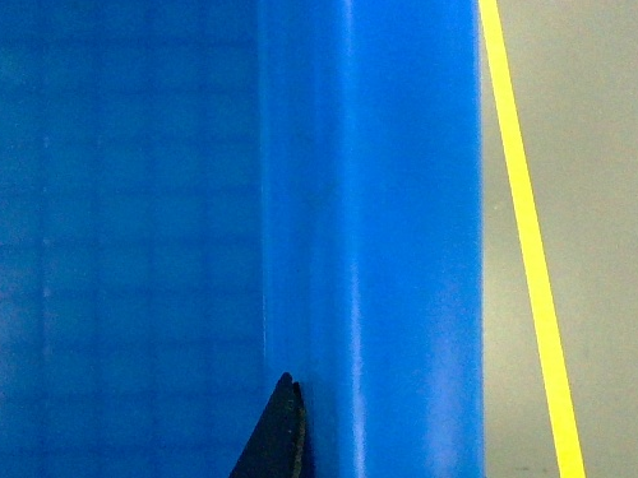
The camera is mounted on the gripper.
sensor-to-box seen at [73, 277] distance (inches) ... 8.2
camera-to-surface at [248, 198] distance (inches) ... 8.7
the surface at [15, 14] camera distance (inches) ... 8.5
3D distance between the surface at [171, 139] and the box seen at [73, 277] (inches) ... 2.8
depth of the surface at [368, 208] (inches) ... 2.4
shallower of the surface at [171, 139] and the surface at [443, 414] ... surface at [443, 414]
